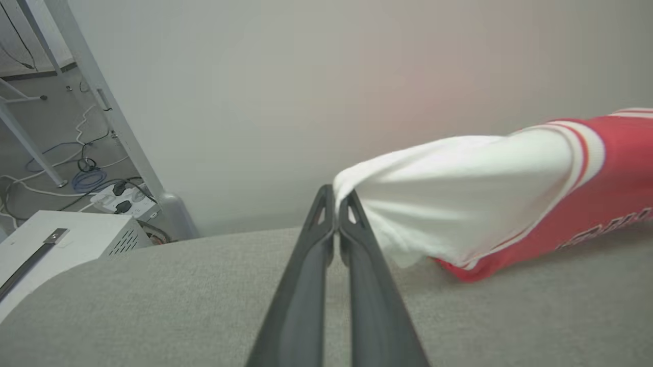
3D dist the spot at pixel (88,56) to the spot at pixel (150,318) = 353 mm
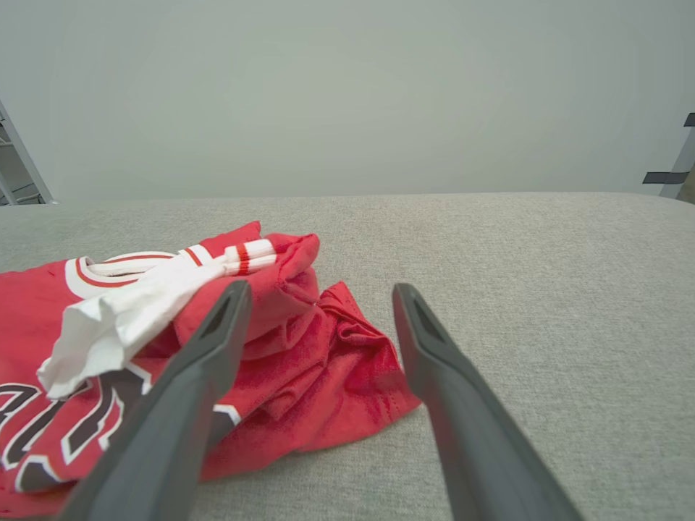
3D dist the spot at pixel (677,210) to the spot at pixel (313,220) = 367 mm
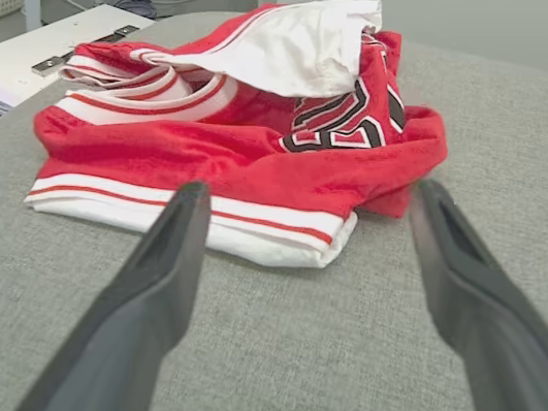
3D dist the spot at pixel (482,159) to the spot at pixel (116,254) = 213 mm
